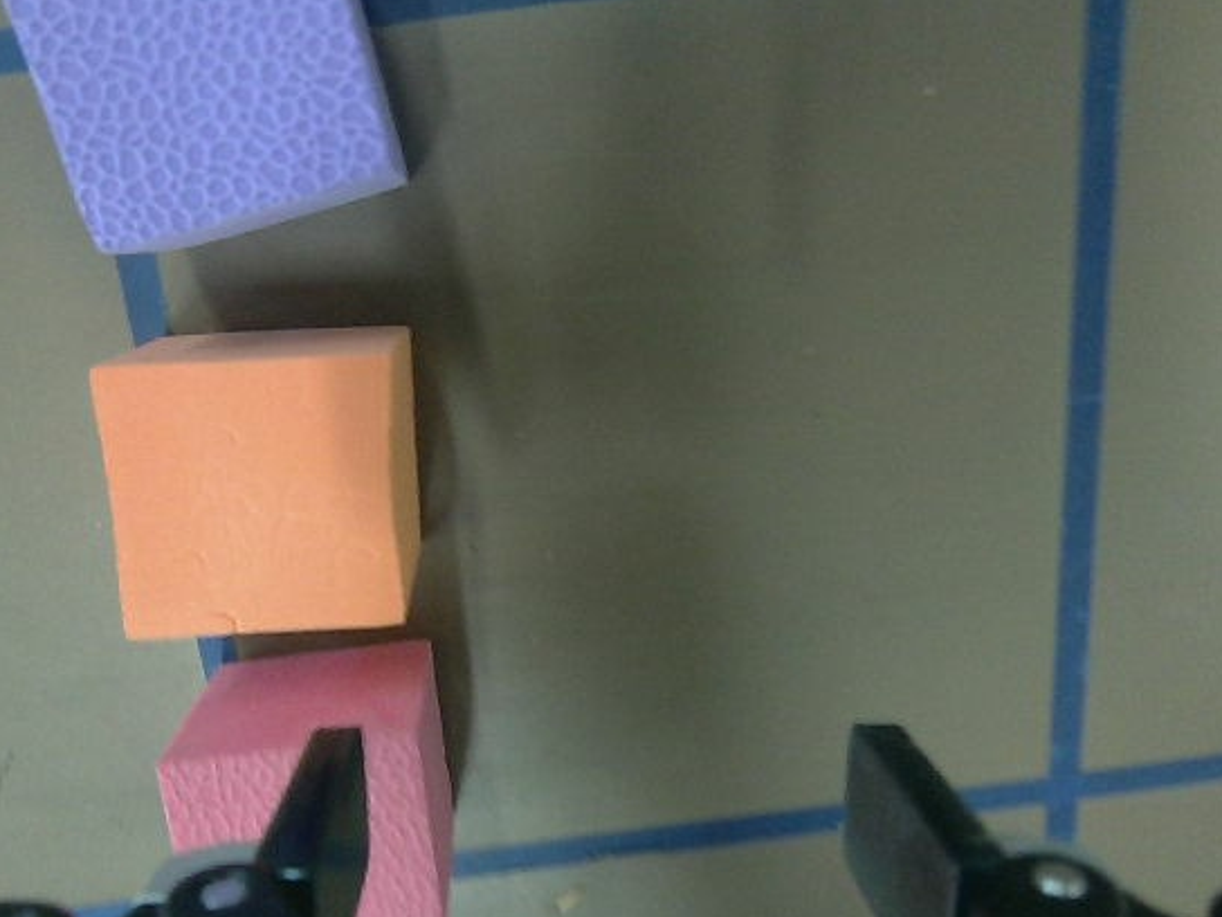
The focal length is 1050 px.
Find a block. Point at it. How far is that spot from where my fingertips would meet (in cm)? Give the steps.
Where the fingertips would meet: at (608, 764), depth ≈ 15.9 cm
Block: at (216, 106), depth ≈ 19.2 cm
Ahead = object depth − fingertip depth = 19.2 − 15.9 = 3.3 cm
Right of the fingertips ≈ -6.9 cm
Down from the fingertips ≈ -11.2 cm
Straight-line distance = √(ahead² + right² + down²) = √(3.3² + (-6.9)² + (-11.2)²) = 13.6 cm
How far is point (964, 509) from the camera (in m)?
0.287
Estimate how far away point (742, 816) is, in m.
0.312
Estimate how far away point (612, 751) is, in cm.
30.4
